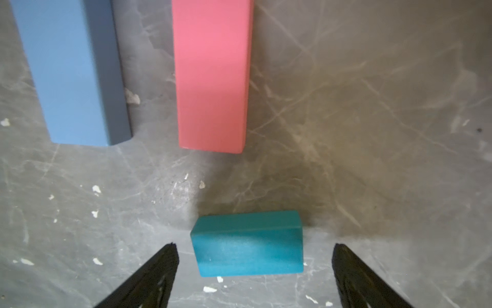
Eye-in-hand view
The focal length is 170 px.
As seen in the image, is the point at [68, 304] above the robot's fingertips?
No.

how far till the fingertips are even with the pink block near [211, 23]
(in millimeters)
Around 16 millimeters forward.

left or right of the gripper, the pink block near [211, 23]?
Easy: left.

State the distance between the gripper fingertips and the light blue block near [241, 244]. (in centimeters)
Approximately 0.9 centimeters.

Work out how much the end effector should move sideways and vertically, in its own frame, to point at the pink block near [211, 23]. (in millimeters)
You'd move 16 millimeters left and 100 millimeters up.

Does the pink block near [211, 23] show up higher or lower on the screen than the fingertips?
In the frame, the pink block near [211, 23] appears higher than the fingertips.

